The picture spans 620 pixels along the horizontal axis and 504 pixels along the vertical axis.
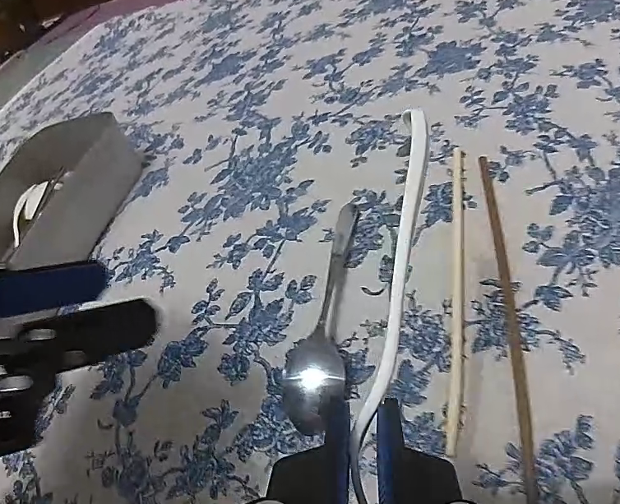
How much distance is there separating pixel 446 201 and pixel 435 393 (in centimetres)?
12.0

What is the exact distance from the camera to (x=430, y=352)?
0.734ft

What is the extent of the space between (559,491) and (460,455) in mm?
44

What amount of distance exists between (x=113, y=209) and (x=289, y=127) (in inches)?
5.87

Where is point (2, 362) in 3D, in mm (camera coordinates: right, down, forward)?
(-90, 30, 125)

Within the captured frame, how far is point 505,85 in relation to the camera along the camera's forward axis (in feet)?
1.15

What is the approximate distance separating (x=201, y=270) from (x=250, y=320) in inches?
2.21

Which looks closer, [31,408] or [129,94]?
[31,408]

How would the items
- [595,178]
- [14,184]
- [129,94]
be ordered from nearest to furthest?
1. [595,178]
2. [14,184]
3. [129,94]

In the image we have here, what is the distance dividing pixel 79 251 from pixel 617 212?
352mm

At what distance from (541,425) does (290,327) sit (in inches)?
5.15

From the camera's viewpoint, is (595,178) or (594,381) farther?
(595,178)

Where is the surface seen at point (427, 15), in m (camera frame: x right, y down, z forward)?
(0.113, -0.244, 0.467)

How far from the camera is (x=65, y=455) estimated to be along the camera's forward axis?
24.1 centimetres

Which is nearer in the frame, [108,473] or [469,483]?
[469,483]

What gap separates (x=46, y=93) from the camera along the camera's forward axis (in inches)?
26.36

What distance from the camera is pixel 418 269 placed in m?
0.26

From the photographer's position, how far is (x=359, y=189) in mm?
311

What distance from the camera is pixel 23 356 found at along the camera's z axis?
0.13m

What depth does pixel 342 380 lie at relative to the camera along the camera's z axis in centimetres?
22.1

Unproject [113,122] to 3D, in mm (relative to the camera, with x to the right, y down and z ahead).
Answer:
(-155, -102, 369)

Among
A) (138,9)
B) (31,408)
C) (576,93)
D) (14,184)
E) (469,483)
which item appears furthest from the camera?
(138,9)

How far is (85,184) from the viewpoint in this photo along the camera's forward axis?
346mm
